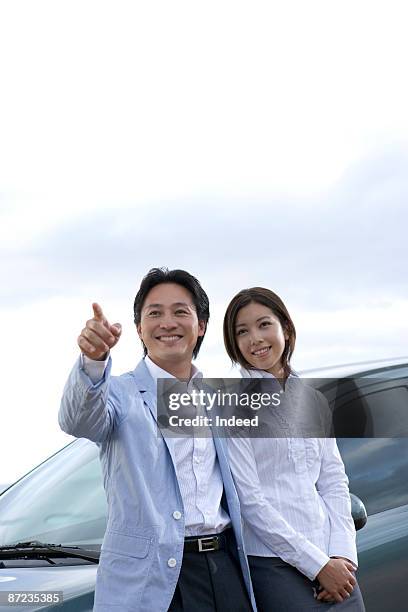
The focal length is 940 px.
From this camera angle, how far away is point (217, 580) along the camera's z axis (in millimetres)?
2703

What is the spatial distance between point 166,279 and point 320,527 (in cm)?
95

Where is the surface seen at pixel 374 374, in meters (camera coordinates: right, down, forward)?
(0.80, 0.32, 4.39)

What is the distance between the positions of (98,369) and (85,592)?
881mm

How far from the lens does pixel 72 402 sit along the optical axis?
2576 mm

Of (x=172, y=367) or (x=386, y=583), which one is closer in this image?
(x=172, y=367)

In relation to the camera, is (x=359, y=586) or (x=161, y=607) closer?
(x=161, y=607)

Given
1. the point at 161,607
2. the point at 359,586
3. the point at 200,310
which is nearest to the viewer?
the point at 161,607

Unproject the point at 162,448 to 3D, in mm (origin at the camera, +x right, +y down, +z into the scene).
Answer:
(-120, 411, 2717)

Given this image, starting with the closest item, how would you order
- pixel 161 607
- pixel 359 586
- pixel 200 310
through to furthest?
pixel 161 607, pixel 200 310, pixel 359 586

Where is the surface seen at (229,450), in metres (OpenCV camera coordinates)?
(0.08, 0.46, 3.00)

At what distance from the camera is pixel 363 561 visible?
3672 millimetres

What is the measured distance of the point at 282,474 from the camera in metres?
3.04

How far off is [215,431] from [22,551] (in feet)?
3.26

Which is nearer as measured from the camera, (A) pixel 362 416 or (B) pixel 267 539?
(B) pixel 267 539

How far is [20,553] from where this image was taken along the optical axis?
3391 millimetres

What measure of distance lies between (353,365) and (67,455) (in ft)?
4.68

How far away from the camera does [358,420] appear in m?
4.17

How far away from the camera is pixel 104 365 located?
2.56m

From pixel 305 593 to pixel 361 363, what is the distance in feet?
5.89

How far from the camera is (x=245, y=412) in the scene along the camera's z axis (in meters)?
3.09

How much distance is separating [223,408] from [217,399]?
0.03 meters

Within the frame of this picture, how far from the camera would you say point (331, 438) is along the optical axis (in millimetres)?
3234
